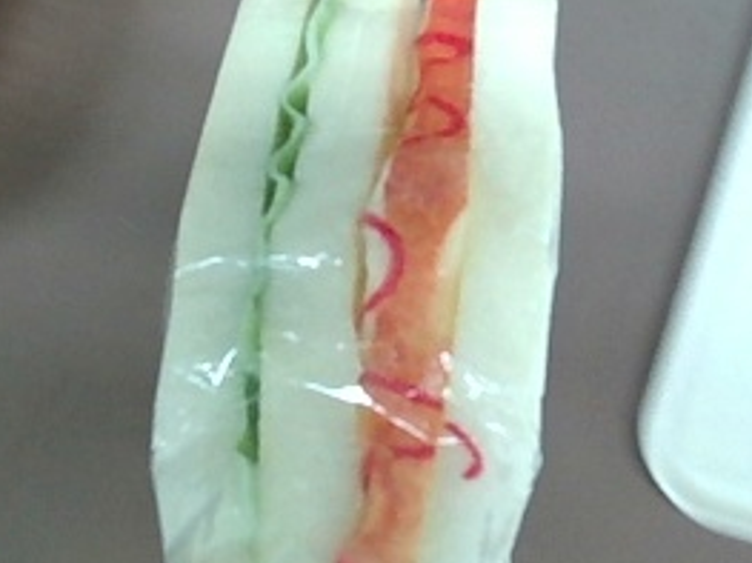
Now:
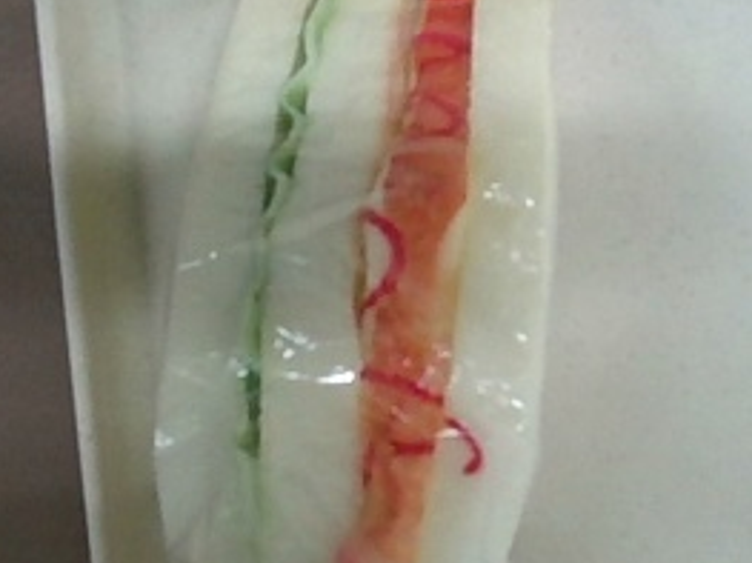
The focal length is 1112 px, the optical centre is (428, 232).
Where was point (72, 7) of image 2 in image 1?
out of view
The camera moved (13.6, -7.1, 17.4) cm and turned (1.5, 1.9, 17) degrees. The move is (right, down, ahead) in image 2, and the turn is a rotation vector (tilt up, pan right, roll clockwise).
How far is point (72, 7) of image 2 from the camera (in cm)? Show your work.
Match in image 1: out of view, so can't triangulate
Estimated depth ~ 19.0 cm
